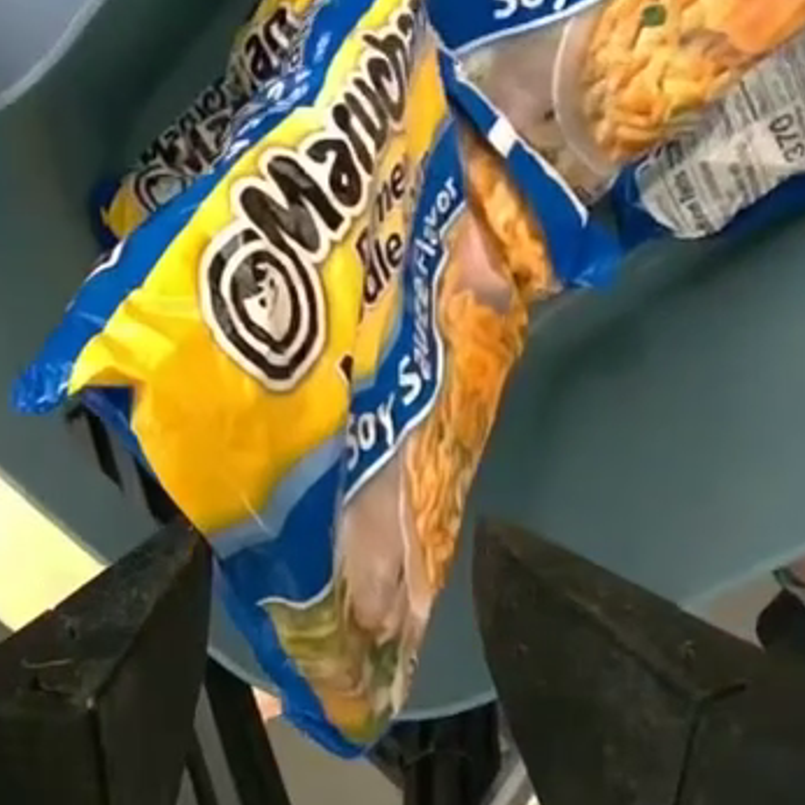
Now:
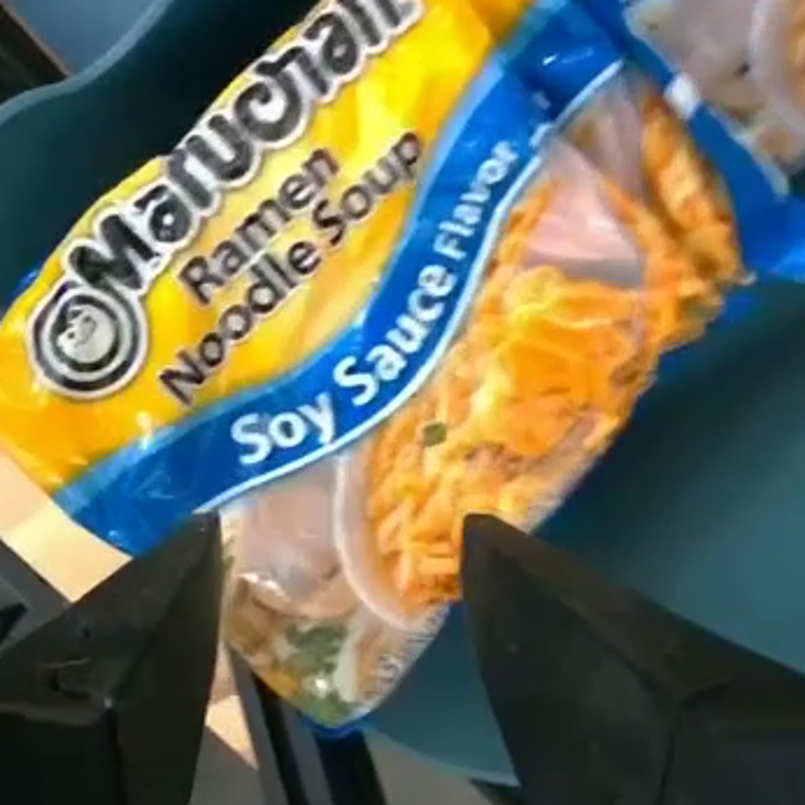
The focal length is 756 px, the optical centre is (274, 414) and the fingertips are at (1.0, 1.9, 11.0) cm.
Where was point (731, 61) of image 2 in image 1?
[540, 108]
